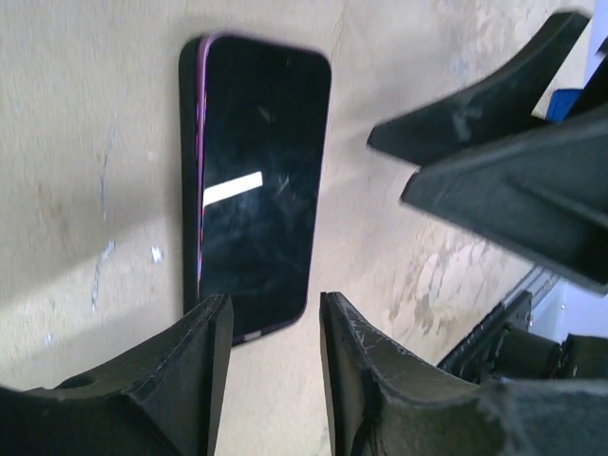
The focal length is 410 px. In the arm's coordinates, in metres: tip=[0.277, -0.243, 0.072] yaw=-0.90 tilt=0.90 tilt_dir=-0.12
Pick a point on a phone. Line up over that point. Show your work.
Phone: pixel (255, 81)
Spot straight below the gripper: (201, 264)
Error right in the image ≈ 0.026 m
Error up in the image ≈ 0.081 m
Image right, in the arm's axes = (cos(yaw), sin(yaw)) = (cos(-0.90), sin(-0.90)) = (0.622, -0.783)
Image up, in the arm's axes = (-sin(yaw), cos(yaw)) = (0.783, 0.622)
Move = error right * image right + error up * image up = 0.026 * (0.622, -0.783) + 0.081 * (0.783, 0.622) = (0.080, 0.030) m
Target = tip + move = (0.277, -0.243) + (0.080, 0.030) = (0.357, -0.213) m
Distance to move = sqrt(0.080^2 + 0.030^2) = 0.085 m
Lined up before moving (within 0.02 m)? 0.085 >= 0.02, so no
